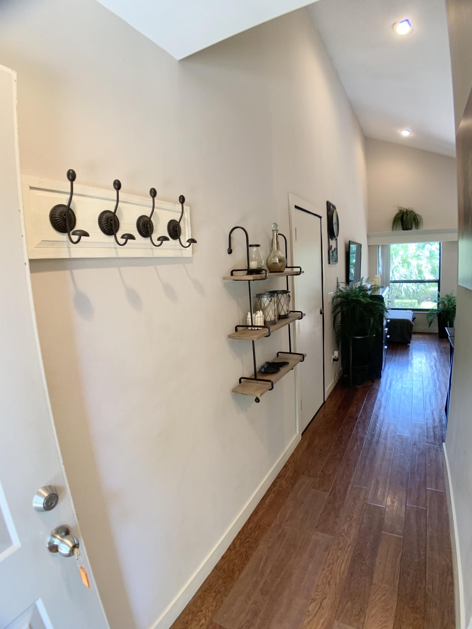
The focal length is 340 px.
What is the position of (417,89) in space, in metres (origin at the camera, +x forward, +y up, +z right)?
(3.93, 2.61, 2.10)

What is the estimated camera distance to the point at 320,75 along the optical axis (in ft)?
11.2

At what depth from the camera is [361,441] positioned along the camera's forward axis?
281 cm

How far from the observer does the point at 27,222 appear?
87 cm

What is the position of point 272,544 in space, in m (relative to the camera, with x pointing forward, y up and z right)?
(1.83, -1.24, 0.19)

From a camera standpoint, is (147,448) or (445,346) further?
(445,346)

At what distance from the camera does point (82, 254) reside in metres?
1.02

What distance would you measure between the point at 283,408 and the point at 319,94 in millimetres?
3047

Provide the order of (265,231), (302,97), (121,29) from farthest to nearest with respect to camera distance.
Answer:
(302,97), (265,231), (121,29)

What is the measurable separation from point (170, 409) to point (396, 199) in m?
6.78

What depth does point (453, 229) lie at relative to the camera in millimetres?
6125

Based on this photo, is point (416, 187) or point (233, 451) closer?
point (233, 451)

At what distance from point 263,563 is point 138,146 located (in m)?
1.99

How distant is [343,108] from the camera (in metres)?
4.54

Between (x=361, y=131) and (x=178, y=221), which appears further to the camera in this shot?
(x=361, y=131)

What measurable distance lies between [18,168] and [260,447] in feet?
6.30

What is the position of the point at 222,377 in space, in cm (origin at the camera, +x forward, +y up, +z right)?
(174, -32, -7)

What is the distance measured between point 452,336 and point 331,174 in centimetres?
215

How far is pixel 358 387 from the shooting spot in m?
4.00

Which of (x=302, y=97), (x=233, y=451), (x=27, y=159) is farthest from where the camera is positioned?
(x=302, y=97)

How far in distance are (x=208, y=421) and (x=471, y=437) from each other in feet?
3.92

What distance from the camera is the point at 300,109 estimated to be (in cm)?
279

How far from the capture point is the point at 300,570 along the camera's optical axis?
1.66 m
